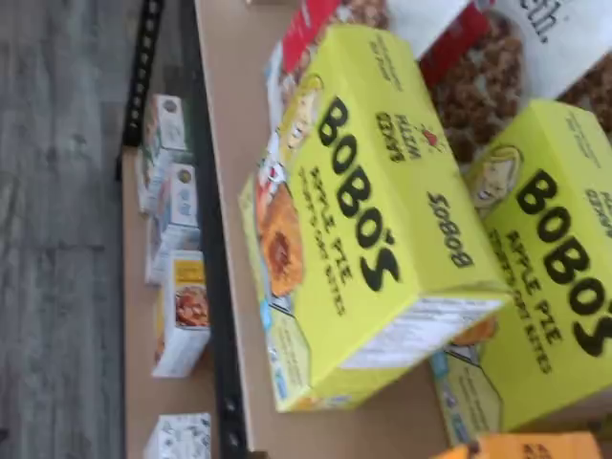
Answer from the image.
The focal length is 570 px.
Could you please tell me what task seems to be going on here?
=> Packaged food seems to be being picked from or placed on a shelf.
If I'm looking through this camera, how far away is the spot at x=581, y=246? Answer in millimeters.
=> ~277mm
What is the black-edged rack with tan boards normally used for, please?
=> Storing or displaying items
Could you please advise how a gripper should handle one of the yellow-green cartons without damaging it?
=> Grip opposite sides gently, without crushing
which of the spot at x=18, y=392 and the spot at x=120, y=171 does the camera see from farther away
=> The spot at x=120, y=171
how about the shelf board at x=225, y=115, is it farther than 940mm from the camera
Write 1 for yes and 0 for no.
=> 0
